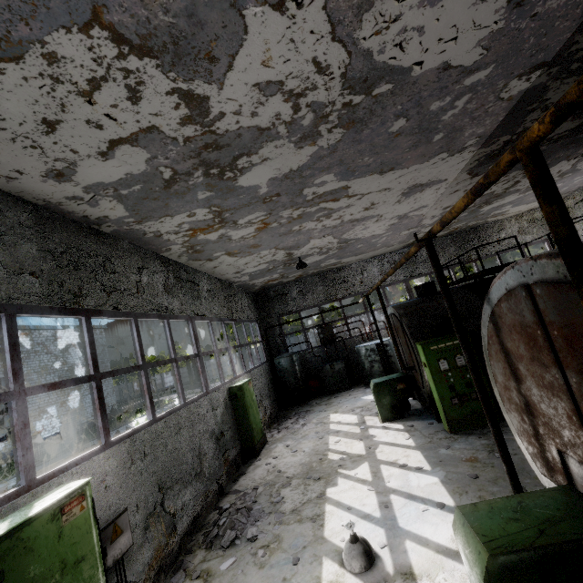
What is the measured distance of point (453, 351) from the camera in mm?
8016

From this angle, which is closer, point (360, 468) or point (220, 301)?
point (360, 468)

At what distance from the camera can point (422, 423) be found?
902 centimetres

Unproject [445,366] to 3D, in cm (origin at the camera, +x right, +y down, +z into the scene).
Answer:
(424, 206, 800)

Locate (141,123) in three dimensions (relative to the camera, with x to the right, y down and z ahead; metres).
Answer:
(-2.04, -2.29, 3.97)

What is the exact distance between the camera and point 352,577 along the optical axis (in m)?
4.27

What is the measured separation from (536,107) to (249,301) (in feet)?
44.6

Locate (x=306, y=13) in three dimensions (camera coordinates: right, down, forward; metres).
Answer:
(0.16, -3.03, 3.17)

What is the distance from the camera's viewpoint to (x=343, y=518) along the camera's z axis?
18.4 ft

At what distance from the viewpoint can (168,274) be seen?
28.2ft

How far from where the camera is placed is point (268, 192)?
6.71 metres

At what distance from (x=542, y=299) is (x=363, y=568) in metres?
4.50

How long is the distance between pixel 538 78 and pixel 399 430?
9003 millimetres

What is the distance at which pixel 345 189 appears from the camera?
766 centimetres

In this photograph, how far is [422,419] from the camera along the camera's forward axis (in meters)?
9.30

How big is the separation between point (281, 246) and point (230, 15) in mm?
7912

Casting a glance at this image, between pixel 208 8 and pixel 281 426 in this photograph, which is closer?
pixel 208 8

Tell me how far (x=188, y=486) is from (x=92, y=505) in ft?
10.6

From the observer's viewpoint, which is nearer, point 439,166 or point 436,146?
point 436,146

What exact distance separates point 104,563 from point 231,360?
7719mm

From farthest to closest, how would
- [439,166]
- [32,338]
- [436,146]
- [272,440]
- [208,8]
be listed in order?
[32,338]
[272,440]
[439,166]
[436,146]
[208,8]

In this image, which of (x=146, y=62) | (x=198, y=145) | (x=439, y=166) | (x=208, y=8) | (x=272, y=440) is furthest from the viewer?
(x=272, y=440)

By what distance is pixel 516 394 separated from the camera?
395 cm
